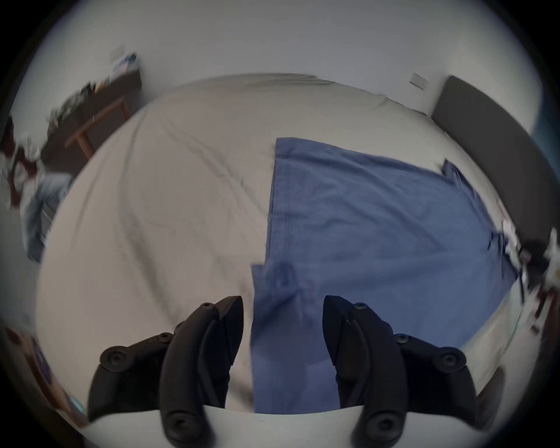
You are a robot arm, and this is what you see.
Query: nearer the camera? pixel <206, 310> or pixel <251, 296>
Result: pixel <206, 310>
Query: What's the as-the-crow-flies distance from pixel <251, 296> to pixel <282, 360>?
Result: 68 millimeters
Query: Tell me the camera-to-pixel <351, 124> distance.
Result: 369 millimeters
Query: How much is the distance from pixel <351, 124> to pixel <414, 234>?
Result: 334 millimeters
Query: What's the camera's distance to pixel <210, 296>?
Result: 144 millimeters
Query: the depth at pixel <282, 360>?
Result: 117 millimeters
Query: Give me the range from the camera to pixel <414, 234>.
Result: 194 millimeters
